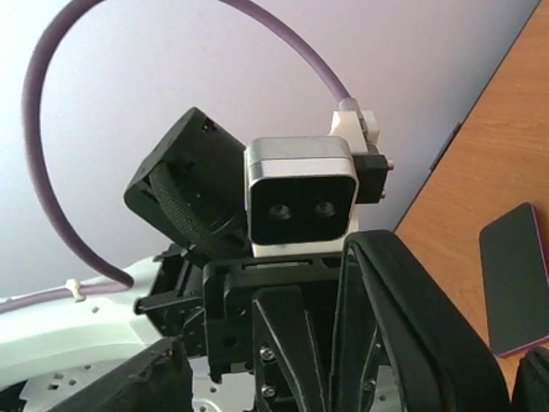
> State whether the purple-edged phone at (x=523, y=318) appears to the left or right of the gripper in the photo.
right
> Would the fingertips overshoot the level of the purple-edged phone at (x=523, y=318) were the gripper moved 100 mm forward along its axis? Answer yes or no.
no
